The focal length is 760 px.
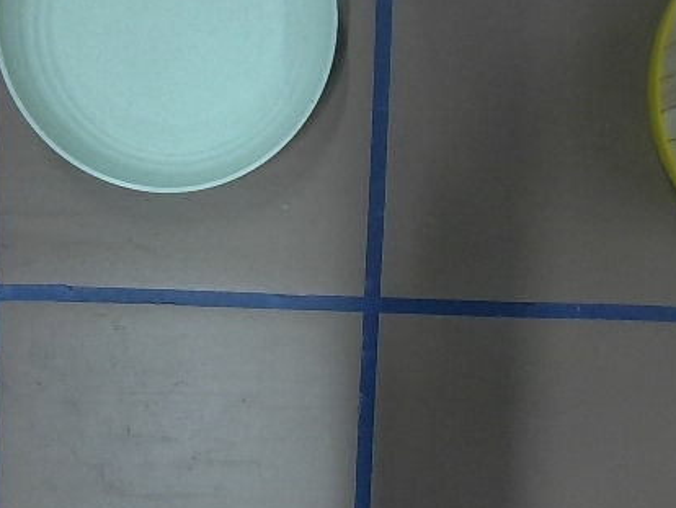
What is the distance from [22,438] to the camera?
480mm

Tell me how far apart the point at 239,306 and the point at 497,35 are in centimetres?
23.1

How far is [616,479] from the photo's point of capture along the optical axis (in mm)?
482

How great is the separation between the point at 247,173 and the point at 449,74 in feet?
0.455

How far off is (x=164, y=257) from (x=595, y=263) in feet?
0.887

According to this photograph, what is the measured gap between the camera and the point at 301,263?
1.555 feet

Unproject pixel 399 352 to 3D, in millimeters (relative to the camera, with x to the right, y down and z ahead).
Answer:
(39, 62, 477)

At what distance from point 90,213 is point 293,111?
0.142 metres

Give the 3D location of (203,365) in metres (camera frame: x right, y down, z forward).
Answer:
(-0.086, 0.071, 0.478)

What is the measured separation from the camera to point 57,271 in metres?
0.474

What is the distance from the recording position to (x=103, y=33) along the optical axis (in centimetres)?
46.1

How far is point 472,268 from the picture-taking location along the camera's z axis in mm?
474

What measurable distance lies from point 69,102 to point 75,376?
171 mm

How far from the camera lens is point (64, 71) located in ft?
1.513

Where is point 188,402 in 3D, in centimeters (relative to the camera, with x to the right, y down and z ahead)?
(-9.5, 9.5, 47.9)

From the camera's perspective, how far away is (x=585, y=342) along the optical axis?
0.477 m

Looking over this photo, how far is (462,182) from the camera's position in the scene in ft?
1.545

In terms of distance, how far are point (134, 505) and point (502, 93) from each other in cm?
35.0
